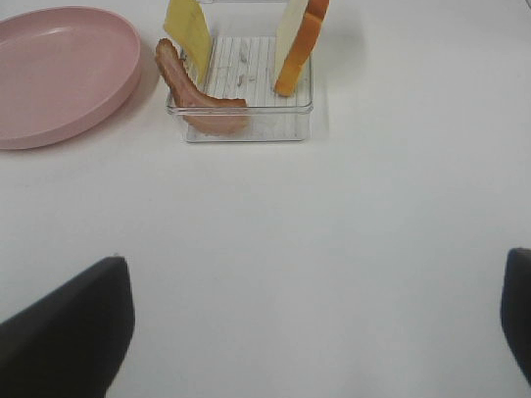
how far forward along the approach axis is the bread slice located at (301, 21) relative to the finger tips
Along where the gripper points, the separation between its tips and the bread slice located at (301, 21) is 36.3 cm.
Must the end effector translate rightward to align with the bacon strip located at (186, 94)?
no
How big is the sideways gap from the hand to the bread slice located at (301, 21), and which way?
The off-center distance of the bread slice located at (301, 21) from the gripper centerline is 0.4 cm to the left.
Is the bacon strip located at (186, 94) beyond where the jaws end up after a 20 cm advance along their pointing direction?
yes
